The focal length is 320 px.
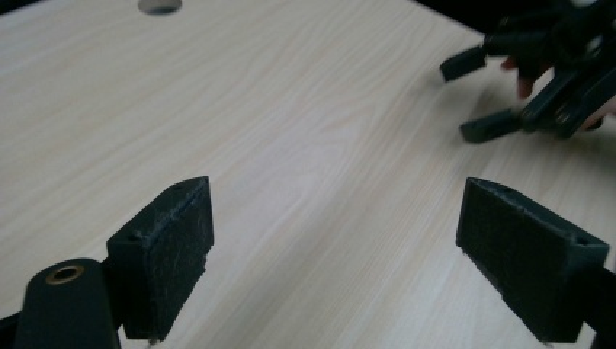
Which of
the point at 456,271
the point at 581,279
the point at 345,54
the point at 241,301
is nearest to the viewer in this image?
the point at 581,279

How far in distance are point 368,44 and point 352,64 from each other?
46 mm

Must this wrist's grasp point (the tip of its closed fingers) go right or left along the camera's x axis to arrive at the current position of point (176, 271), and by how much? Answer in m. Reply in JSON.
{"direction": "left", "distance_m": 0.041}

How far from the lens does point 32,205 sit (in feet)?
0.729

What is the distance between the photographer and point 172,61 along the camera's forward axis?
31.7 centimetres

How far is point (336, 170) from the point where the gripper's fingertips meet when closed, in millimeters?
156

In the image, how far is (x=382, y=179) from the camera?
26.8cm

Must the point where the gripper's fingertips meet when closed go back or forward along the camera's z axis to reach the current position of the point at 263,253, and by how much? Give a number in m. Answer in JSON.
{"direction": "forward", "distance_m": 0.110}

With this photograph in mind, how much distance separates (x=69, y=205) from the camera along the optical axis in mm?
225

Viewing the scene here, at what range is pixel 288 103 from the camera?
0.304 meters

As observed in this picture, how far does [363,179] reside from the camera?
0.266 metres

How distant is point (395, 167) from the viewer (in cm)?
27.7

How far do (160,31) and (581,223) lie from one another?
448 mm

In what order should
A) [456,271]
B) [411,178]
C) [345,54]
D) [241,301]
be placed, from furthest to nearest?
[345,54] > [411,178] > [456,271] > [241,301]

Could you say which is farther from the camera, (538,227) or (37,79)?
(37,79)

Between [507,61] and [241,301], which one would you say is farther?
[507,61]

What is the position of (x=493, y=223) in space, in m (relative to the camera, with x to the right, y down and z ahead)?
(0.048, 0.013, 0.081)

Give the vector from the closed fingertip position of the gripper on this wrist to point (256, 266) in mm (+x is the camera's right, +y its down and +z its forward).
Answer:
(-45, 57, 104)

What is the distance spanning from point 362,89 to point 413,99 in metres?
0.054

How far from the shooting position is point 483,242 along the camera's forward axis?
84 mm

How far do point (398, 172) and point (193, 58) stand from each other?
23.4 centimetres

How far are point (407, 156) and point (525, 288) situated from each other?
0.728 feet

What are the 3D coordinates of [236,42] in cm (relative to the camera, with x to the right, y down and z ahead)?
(-7.7, -14.4, 34.5)

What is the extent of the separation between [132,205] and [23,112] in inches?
5.45

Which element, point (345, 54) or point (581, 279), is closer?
point (581, 279)

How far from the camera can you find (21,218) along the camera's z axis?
0.711 feet

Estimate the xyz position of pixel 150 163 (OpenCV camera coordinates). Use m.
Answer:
(-0.125, -0.008, 0.251)
